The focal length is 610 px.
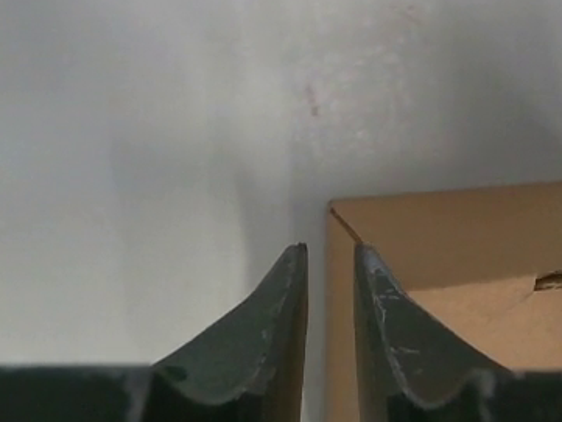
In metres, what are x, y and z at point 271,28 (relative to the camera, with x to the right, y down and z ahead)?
(-0.003, -0.051, 0.169)

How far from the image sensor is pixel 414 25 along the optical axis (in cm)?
17.8

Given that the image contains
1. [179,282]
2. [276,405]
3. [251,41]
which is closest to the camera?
[276,405]

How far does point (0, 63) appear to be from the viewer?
0.518ft

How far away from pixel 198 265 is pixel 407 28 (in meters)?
0.096

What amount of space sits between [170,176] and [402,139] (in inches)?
2.85

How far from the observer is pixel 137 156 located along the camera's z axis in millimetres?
174

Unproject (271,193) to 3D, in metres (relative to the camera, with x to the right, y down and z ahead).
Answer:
(-0.003, -0.005, 0.187)

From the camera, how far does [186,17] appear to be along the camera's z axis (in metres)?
0.164

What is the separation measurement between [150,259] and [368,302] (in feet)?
0.318

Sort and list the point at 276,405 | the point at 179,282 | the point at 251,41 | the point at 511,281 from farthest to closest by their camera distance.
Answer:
the point at 179,282, the point at 251,41, the point at 511,281, the point at 276,405

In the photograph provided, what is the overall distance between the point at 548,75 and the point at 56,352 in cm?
17.8

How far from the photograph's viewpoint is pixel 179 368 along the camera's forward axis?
79 mm

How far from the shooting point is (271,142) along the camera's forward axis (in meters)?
0.181

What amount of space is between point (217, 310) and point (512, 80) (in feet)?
0.398

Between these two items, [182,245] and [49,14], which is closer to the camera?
[49,14]

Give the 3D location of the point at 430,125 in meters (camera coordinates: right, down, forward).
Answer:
(0.048, -0.027, 0.191)

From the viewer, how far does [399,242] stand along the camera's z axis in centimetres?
16.2

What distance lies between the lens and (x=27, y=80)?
0.161 meters

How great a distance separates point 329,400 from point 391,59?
117mm

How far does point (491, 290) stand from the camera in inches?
5.56
